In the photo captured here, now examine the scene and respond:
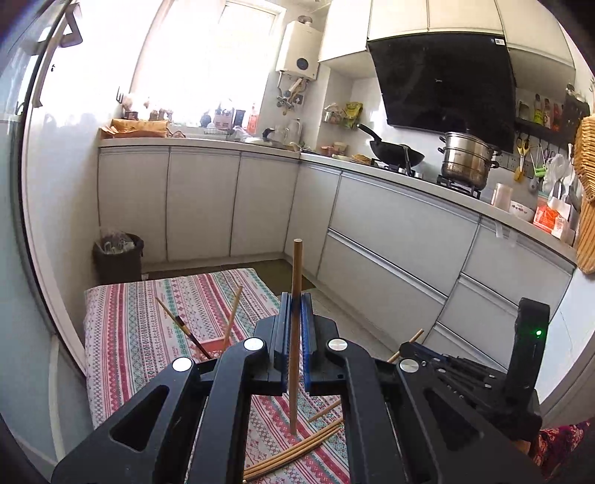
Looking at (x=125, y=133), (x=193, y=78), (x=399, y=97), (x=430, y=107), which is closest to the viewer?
(x=125, y=133)

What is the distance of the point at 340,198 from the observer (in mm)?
1150

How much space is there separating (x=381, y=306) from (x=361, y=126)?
0.838 metres

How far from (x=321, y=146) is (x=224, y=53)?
1.184 metres

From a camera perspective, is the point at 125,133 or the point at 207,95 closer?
the point at 125,133

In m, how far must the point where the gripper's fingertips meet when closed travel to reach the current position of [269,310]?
0.559

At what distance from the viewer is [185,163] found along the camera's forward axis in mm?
1031

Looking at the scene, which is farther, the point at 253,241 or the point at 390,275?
the point at 253,241

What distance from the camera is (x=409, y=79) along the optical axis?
3.197 feet

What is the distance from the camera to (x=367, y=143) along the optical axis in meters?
1.582

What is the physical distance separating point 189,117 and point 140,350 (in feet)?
5.386

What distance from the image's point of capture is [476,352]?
0.581m

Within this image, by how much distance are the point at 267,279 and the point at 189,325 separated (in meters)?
0.878

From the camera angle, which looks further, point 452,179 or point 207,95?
point 207,95

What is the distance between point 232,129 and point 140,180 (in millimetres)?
803

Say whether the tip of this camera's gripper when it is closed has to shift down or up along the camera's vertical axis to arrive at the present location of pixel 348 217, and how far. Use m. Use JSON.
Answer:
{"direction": "up", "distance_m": 0.165}

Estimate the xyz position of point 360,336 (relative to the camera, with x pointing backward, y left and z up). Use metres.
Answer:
(-1.048, -0.315, -0.463)

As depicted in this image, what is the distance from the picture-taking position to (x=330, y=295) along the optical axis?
1.284 meters

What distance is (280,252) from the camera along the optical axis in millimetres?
1637

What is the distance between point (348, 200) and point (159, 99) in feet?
5.058

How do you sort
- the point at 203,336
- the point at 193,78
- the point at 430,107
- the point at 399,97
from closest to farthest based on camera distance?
the point at 203,336 → the point at 430,107 → the point at 399,97 → the point at 193,78

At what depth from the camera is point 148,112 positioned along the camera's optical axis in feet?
3.868

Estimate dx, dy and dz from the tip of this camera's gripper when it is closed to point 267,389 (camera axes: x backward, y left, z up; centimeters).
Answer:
(6.5, 1.0, -1.4)

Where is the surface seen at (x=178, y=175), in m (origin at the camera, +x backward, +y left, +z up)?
(-1.034, 0.614, 0.353)

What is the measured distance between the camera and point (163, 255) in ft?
3.777

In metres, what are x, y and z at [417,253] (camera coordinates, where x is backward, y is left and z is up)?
(-0.816, -0.472, -0.038)

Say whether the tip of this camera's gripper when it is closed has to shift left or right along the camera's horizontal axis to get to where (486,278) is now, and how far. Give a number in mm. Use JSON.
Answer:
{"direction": "right", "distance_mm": 641}
